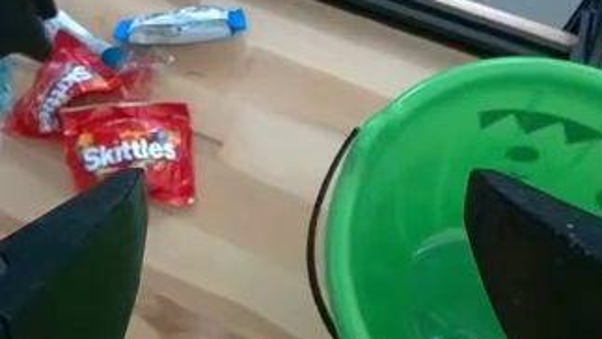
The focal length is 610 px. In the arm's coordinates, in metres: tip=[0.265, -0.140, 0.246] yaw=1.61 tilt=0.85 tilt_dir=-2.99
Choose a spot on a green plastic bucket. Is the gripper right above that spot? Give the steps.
Green plastic bucket: pixel (539, 120)
Where the gripper would land: (335, 311)
Error right in the picture ≈ 0.098 m
Error up in the picture ≈ 0.088 m
Picture right, in the arm's axes = (cos(yaw), sin(yaw)) = (cos(1.61), sin(1.61)) = (-0.039, 0.999)
Picture up, in the arm's axes = (-sin(yaw), cos(yaw)) = (-0.999, -0.039)
Move = error right · picture right + error up · picture up = 0.098 · (-0.039, 0.999) + 0.088 · (-0.999, -0.039) = (-0.092, 0.094) m
Target = tip + move = (0.265, -0.140) + (-0.092, 0.094) = (0.173, -0.046) m
Distance to move = √((-0.092)² + 0.094²) = 0.132 m
Lined up (within 0.02 m)? 0.132 ≥ 0.02, so no
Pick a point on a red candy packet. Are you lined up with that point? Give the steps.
Red candy packet: pixel (122, 135)
Where the gripper would land: (335, 311)
Error right in the picture ≈ -0.129 m
Error up in the picture ≈ 0.123 m
Picture right, in the arm's axes = (cos(yaw), sin(yaw)) = (cos(1.61), sin(1.61)) = (-0.039, 0.999)
Picture up, in the arm's axes = (-sin(yaw), cos(yaw)) = (-0.999, -0.039)
Move = error right · picture right + error up · picture up = -0.129 · (-0.039, 0.999) + 0.123 · (-0.999, -0.039) = (-0.118, -0.134) m
Target = tip + move = (0.265, -0.140) + (-0.118, -0.134) = (0.147, -0.274) m
Distance to move = √((-0.118)² + (-0.134)²) = 0.179 m
Lined up (within 0.02 m)? 0.179 ≥ 0.02, so no
